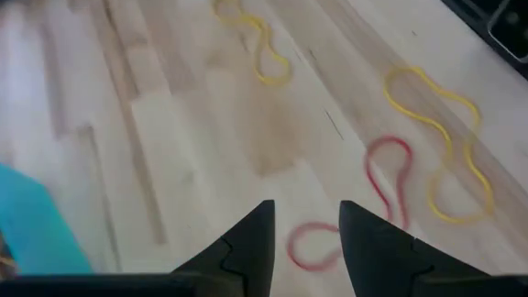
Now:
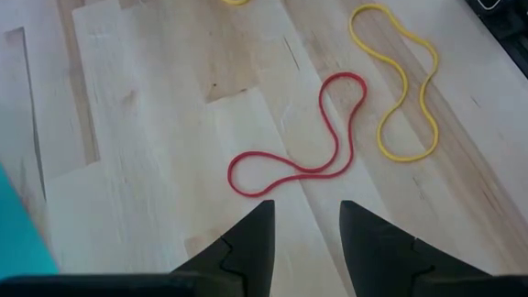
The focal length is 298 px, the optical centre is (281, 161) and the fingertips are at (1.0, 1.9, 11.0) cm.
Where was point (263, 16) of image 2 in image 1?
[302, 91]
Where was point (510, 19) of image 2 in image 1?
out of view
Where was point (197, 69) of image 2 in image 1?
[246, 146]
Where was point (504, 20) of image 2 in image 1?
out of view
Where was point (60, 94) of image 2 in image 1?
[126, 181]
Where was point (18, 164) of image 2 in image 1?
[95, 248]
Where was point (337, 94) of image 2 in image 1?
[383, 160]
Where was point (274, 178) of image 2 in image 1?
[331, 249]
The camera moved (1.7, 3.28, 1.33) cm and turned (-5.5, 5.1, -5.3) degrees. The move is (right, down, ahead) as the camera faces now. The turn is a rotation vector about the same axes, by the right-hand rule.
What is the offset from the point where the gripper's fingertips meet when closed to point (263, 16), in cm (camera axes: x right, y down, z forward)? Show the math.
In image 1: (302, 91)
Lens distortion: small
Without the rotation = (302, 91) rotated by (5.5, -5.1, 5.3) degrees = (284, 61)
Shift in y = 61 − 16 = 45 px
Pixels from centre = 61 − 161 = -100 px
Depth = (focal length × move down − pixels from centre × move ahead) ÷ shift = (298 × 3.28 − (-100) × 1.33) ÷ 45 = (977.44 − (-133)) ÷ 45 = 1110.44 ÷ 45 = 24.7 cm
Right of the camera = (x − centre x) × depth ÷ focal length = (263 − 281) × 24.7 ÷ 298 = -1.5 cm
Down from the camera = (y − centre y) × depth ÷ focal length = (16 − 161) × 24.7 ÷ 298 = -12.0 cm
From the fingertips = (right, down, depth) − fingertips = (-1.5, -12.0, 24.7) − (1.0, 1.9, 11.0) = (-2.5, -13.9, 13.7) cm
Between the fingers? no
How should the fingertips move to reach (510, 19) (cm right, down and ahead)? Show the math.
In image 1: out of view, so can't triangulate
Depth ≈ 22.4 cm
Right of the camera ≈ 17.5 cm
Down from the camera ≈ -10.8 cm
From the fingertips = (right, down, depth) − fingertips = (17.5, -10.8, 22.4) − (1.0, 1.9, 11.0) = (16.5, -12.7, 11.4) cm
Between the fingers? no
